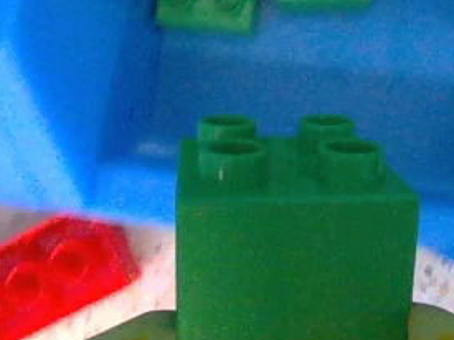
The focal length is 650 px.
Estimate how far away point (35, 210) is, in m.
0.23
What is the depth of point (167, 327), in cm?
8.4
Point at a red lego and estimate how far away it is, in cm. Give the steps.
Position in the image: (70, 261)
Edge pixels: (9, 241), (51, 322)
Span in the image = √((51 - 9)² + (322 - 241)²) = 91 px
Actual span ≈ 2.9 cm
Depth = focal length × actual span / span in the image = 650 × 2.9 / 91 = 20.7 cm
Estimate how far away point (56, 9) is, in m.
0.14
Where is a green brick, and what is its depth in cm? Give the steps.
Position in the image: (297, 228)
Edge pixels: (177, 288), (410, 288)
Span in the image = 410 - 177 = 233 px
Actual span ≈ 2.9 cm
Depth = focal length × actual span / span in the image = 650 × 2.9 / 233 = 8.1 cm
